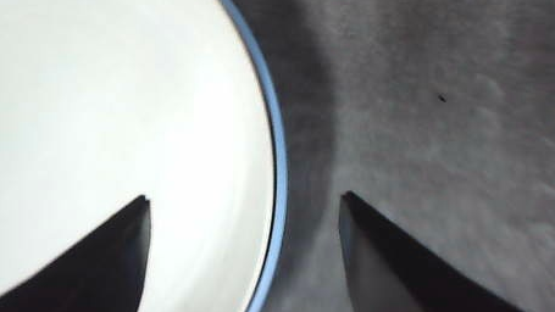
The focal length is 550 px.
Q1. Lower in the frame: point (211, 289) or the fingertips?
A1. point (211, 289)

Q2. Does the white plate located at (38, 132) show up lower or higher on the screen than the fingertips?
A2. higher

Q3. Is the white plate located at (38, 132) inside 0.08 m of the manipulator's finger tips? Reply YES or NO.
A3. NO

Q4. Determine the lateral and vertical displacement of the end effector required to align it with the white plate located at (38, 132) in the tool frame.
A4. 0.087 m to the left, then 0.033 m down

